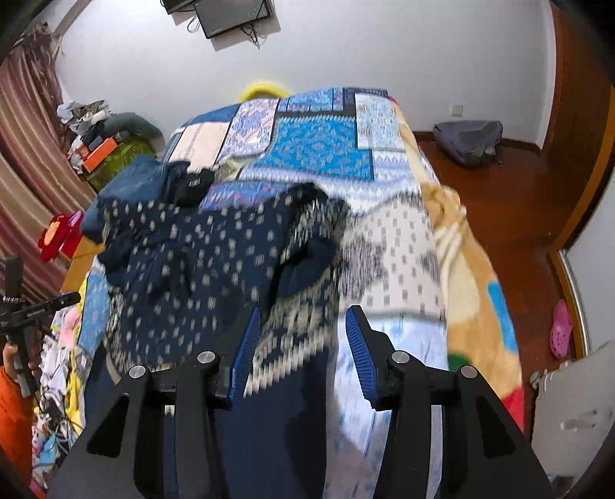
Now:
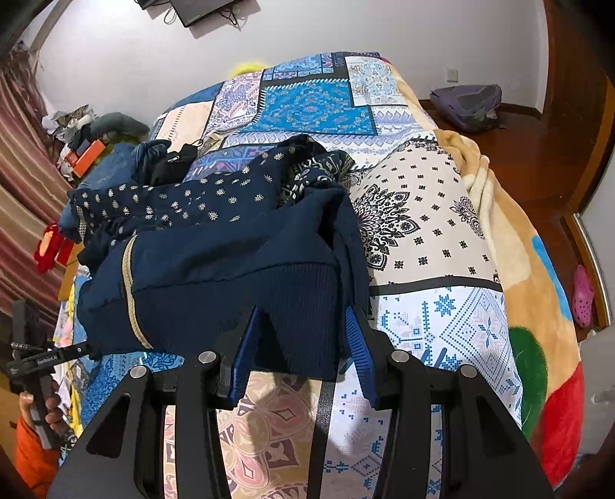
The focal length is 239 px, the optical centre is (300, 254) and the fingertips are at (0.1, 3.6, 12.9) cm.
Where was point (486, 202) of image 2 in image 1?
[450, 253]
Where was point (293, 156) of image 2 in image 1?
[300, 200]
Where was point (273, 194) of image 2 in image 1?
[282, 235]
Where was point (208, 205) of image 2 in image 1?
[228, 236]
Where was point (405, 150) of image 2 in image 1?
[391, 206]
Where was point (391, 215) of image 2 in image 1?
[370, 261]
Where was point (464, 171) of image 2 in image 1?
[439, 223]
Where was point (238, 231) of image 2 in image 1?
[252, 262]
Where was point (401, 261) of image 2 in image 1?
[371, 296]
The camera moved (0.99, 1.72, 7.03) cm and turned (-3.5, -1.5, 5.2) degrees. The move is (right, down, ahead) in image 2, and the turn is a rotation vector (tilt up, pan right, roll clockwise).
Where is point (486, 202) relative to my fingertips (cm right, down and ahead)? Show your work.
Match in image 1: (450, 253)
Lens distortion: too large to triangulate
Depth by eye: about 17.7 cm
Right of the camera: about 18.3 cm
Down from the camera: about -5.1 cm
From the fingertips = (right, down, depth) - fingertips = (18.3, -5.1, 17.7) - (0.1, 3.6, 12.9) = (18.2, -8.7, 4.8) cm
If I closed now, would that point be between the fingertips? no
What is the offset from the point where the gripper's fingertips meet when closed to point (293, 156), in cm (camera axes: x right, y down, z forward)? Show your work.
Match in image 1: (300, 200)
Lens distortion: too large to triangulate
Depth by eye: about 27.0 cm
Right of the camera: about -0.8 cm
Down from the camera: about -11.8 cm
From the fingertips = (right, down, depth) - fingertips = (-0.8, -11.8, 27.0) - (0.1, 3.6, 12.9) = (-0.9, -15.4, 14.1) cm
If I closed now, would that point be between the fingertips? no
